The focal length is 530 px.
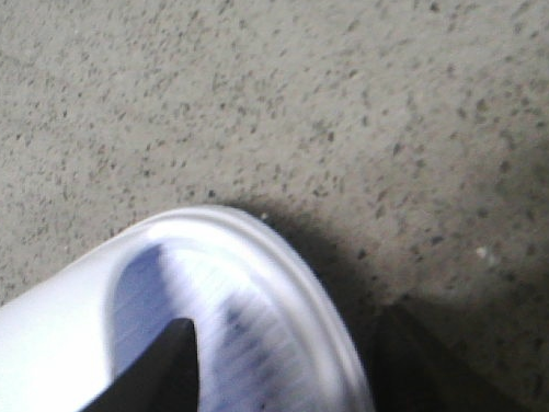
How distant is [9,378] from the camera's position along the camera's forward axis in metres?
0.131

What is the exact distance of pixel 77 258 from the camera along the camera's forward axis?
0.200 metres

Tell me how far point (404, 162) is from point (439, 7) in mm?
41

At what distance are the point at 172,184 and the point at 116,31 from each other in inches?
2.93

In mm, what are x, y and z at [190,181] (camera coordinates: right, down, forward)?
(-27, -8, 175)

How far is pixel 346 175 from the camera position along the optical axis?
0.143 metres

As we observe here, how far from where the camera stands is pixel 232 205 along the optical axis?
163 mm

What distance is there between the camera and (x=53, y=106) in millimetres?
227

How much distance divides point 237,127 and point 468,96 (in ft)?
0.231

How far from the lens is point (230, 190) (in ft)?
0.541

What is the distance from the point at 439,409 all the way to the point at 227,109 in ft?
0.391

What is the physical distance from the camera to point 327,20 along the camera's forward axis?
0.156 metres

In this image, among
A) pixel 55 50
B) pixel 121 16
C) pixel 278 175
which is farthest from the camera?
pixel 55 50

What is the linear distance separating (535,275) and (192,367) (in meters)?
0.074

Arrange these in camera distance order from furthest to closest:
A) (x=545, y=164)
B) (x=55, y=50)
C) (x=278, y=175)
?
1. (x=55, y=50)
2. (x=278, y=175)
3. (x=545, y=164)

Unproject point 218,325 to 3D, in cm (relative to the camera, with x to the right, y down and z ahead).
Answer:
(-1.4, 3.1, 13.7)

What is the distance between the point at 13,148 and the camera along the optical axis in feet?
0.781

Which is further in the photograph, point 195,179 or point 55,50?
point 55,50

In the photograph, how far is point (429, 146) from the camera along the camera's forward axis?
13.1 centimetres

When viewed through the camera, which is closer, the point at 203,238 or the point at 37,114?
the point at 203,238

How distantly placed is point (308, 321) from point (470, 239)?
4.3cm

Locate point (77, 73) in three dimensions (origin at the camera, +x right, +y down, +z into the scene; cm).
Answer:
(-8.0, -5.4, 22.2)

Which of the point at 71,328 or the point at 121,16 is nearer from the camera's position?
the point at 71,328
